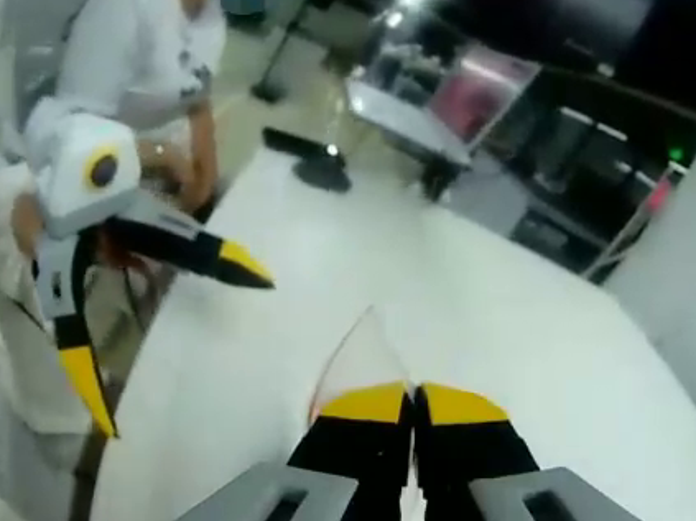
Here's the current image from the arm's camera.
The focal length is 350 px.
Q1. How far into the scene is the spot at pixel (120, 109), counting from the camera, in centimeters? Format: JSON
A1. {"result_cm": 42.3}

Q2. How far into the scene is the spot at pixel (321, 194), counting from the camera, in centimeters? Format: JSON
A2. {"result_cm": 52.5}

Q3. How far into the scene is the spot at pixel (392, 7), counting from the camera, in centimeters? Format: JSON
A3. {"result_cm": 314.5}

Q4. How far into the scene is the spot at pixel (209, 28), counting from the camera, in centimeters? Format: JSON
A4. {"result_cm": 55.1}

